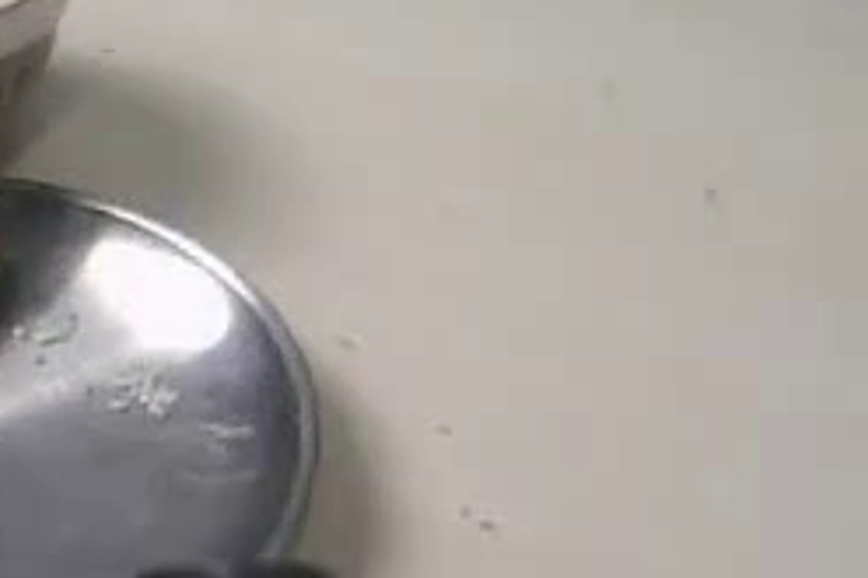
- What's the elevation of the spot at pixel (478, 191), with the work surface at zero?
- approx. 0.0 centimetres
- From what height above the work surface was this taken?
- approx. 27.0 centimetres
